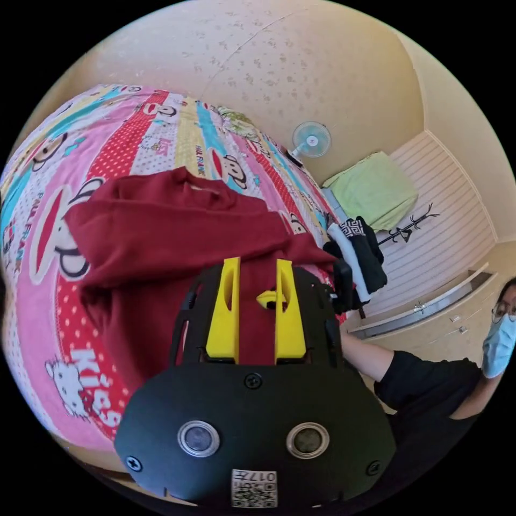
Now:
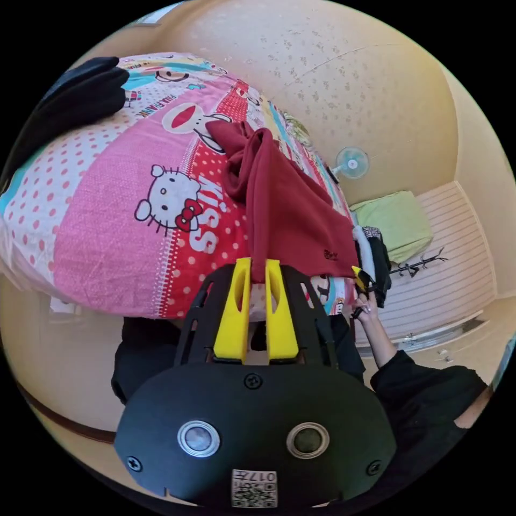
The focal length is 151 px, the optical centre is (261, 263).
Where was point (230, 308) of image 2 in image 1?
moved
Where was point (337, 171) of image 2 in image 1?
[297, 153]
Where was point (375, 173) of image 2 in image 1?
[341, 142]
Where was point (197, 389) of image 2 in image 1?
on the gripper
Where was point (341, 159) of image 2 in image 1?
[297, 139]
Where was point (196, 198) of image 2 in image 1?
[82, 389]
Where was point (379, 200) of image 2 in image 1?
[352, 169]
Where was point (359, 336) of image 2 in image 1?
[366, 311]
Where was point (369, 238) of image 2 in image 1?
[350, 238]
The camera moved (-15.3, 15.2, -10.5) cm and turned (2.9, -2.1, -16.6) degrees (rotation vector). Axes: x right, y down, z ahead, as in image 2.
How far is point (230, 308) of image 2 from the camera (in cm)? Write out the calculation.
Same point in image 1: it moved, so can't triangulate
Depth by eye ≈ 8.1 cm
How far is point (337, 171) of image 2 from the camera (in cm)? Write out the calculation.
Same point in image 1: (297, 153)
Lens distortion: too large to triangulate
Depth by eye ≈ 134.0 cm
